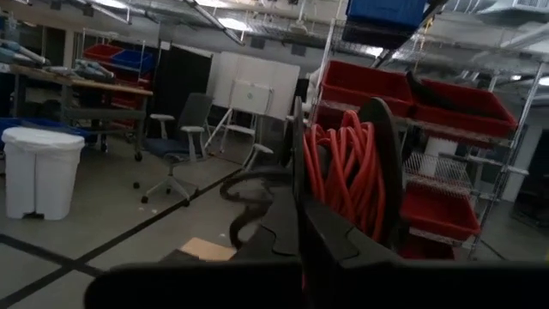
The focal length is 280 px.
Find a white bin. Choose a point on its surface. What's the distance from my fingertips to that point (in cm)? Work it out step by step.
Where the fingertips would meet: at (302, 205), depth ≈ 11.0 cm
White bin: at (43, 151), depth ≈ 187.1 cm
Ahead = object depth − fingertip depth = 187.1 − 11.0 = 176.1 cm
Right of the fingertips ≈ -159.8 cm
Down from the fingertips ≈ -5.6 cm
Total distance = √(ahead² + right² + down²) = √(176.1² + (-159.8)² + (-5.6)²) = 237.9 cm
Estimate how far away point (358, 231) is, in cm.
7.2
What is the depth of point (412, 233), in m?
1.781
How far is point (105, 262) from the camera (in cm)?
172.2
